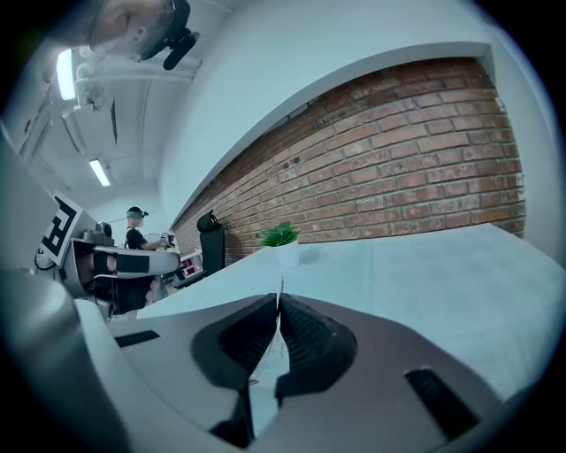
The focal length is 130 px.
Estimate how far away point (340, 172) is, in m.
0.525
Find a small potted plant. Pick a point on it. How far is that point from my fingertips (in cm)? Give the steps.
Where the fingertips would meet: at (274, 289), depth ≈ 10.7 cm
Small potted plant: at (281, 236), depth ≈ 45.8 cm
Forward = object depth - fingertip depth = 45.8 - 10.7 = 35.1 cm
Right of the fingertips ≈ 0.4 cm
Down from the fingertips ≈ -1.9 cm
Straight-line distance = sqrt(forward^2 + right^2 + down^2) = sqrt(35.1^2 + 0.4^2 + (-1.9)^2) = 35.2 cm
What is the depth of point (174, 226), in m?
3.027
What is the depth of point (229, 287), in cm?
43.9
